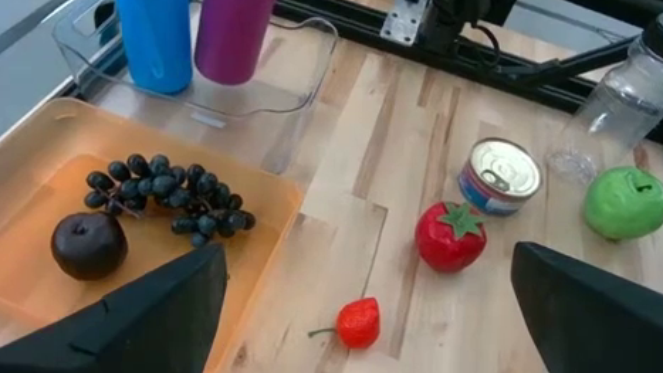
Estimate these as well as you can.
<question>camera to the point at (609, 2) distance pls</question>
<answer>Looks like 0.835 metres.</answer>
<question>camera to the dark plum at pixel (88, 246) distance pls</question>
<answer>Looks like 0.359 metres.</answer>
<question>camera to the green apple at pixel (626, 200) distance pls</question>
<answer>Looks like 0.484 metres.</answer>
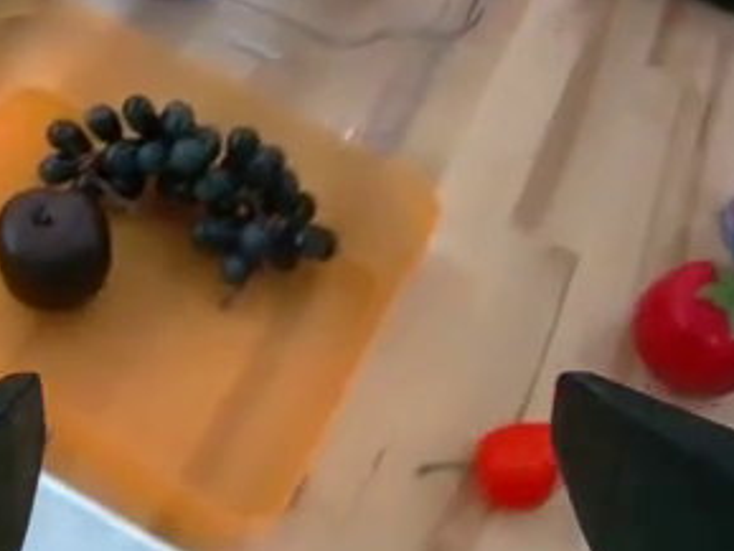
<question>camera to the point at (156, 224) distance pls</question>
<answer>Looks like 0.420 metres.</answer>
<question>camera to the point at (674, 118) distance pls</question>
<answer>Looks like 0.570 metres.</answer>
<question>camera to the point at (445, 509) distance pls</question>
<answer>Looks like 0.386 metres.</answer>
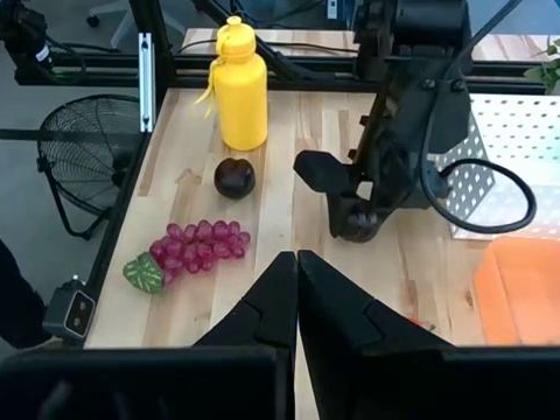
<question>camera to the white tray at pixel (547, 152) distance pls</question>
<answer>Looks like 0.549 metres.</answer>
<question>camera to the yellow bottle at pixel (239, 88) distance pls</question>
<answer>Looks like 0.488 metres.</answer>
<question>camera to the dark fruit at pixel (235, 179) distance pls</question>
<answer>Looks like 0.504 metres.</answer>
